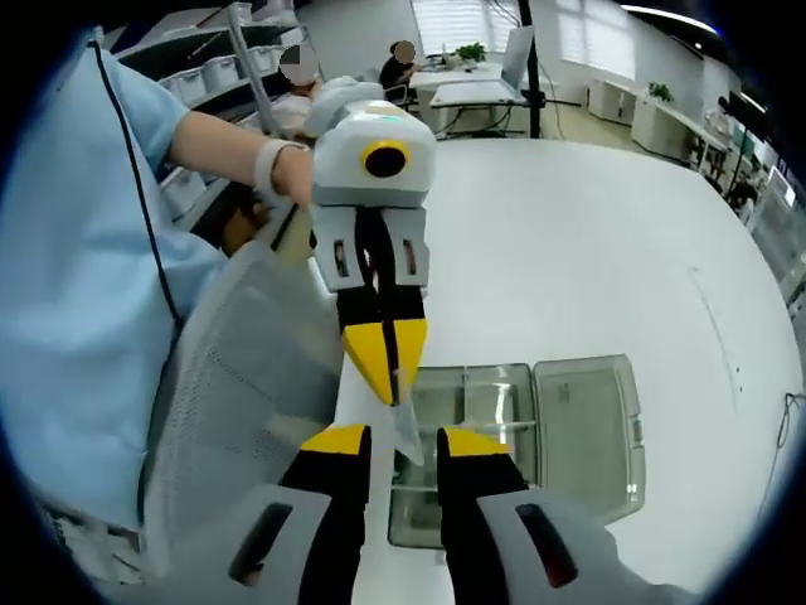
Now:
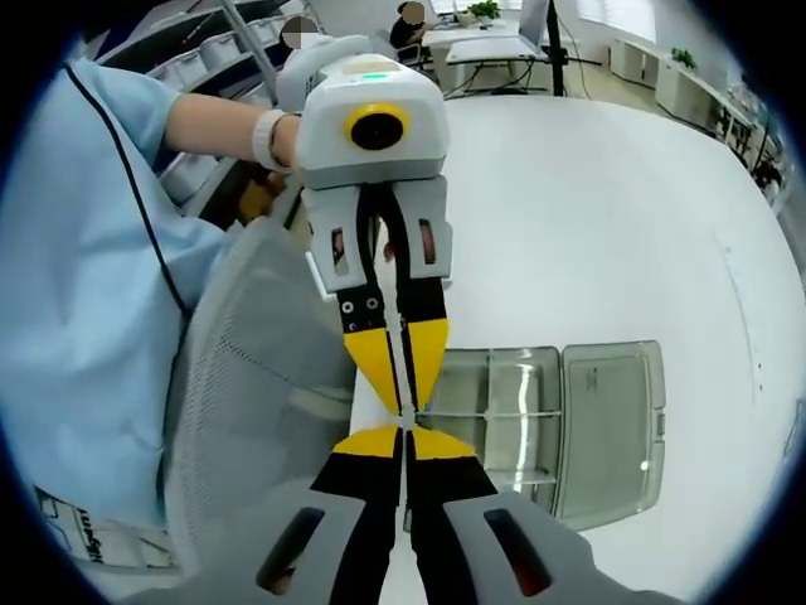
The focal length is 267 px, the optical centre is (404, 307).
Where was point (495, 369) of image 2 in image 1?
[471, 388]
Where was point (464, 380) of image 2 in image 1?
[440, 396]
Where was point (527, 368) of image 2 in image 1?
[502, 387]
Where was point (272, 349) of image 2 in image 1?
[257, 367]
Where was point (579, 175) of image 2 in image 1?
[551, 210]
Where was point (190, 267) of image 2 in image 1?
[185, 280]
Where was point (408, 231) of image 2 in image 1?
[394, 247]
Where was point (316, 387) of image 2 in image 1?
[298, 407]
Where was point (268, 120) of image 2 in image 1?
[273, 147]
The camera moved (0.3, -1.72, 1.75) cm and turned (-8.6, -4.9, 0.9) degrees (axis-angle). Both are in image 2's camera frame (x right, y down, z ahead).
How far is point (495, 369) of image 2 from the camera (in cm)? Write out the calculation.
Match in image 1: (471, 388)
Lens distortion: small
With the camera's turn undone = (471, 388) rotated by (8.6, 4.9, -0.9) degrees = (494, 346)
Disparity in y = 346 - 369 = -23 px
Pixels from centre = 346 - 307 = 39 px
Depth = (focal length × move down - pixels from centre × move ahead) / disparity = (267 × (-1.72) - 39 × 1.75) / (-23) = (-459.24 - 68.25) / (-23) = -527.49 / (-23) = 22.9 cm
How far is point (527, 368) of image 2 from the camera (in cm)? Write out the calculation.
Match in image 1: (502, 387)
Lens distortion: too large to triangulate
Depth by eye ≈ 22.7 cm
